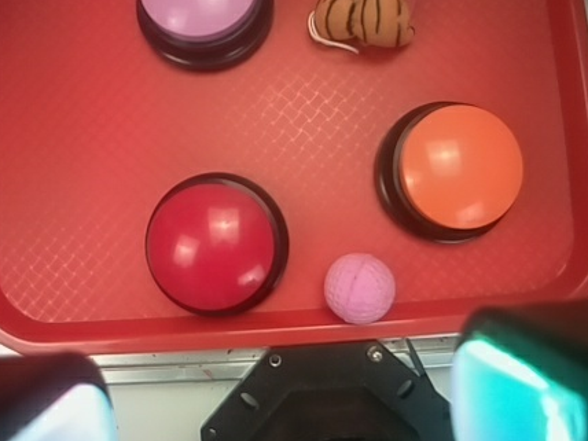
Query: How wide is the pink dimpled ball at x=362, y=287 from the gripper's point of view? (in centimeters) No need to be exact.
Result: 4cm.
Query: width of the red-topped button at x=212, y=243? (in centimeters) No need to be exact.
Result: 8cm.
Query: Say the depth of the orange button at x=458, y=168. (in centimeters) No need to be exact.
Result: 26cm.
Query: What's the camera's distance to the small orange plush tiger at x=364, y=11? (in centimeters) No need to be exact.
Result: 26cm.
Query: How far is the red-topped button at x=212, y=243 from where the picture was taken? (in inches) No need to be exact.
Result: 10in.
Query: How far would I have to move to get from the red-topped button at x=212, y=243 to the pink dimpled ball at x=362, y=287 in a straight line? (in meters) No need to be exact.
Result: 0.09m.
